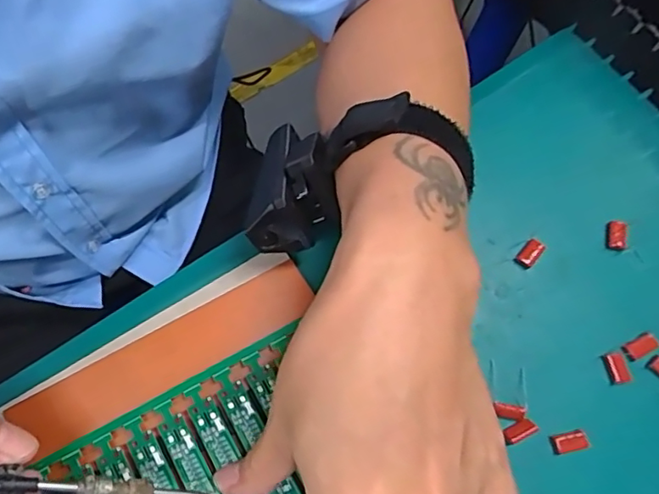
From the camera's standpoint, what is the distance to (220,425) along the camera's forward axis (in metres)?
0.264

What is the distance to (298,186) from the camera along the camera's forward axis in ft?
0.867

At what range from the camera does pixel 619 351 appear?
311mm

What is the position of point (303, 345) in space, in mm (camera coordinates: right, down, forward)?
(-11, 37, 207)

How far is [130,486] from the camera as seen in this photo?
0.689 feet

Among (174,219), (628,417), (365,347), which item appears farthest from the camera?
(174,219)

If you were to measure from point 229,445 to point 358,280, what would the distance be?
0.401ft

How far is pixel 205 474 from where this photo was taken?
254 mm

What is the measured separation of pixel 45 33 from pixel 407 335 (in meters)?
0.225

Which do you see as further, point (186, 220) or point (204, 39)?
point (186, 220)

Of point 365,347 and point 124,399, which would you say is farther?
point 124,399

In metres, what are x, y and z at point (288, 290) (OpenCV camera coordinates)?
(-0.024, 0.024, 0.303)

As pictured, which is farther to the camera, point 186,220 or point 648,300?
point 186,220

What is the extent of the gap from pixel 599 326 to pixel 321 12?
0.745 ft

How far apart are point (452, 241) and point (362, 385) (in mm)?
63

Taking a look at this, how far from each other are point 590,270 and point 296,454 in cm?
20.8

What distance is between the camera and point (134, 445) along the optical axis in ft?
0.840

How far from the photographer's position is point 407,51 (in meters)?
0.301

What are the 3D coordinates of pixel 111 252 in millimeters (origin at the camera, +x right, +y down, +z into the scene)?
(-186, 5, 444)

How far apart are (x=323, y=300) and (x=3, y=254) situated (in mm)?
288

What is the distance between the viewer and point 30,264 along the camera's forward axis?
40.2 cm

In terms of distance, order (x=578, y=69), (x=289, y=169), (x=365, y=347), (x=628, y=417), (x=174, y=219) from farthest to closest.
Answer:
(x=174, y=219), (x=578, y=69), (x=628, y=417), (x=289, y=169), (x=365, y=347)

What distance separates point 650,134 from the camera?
0.370 metres
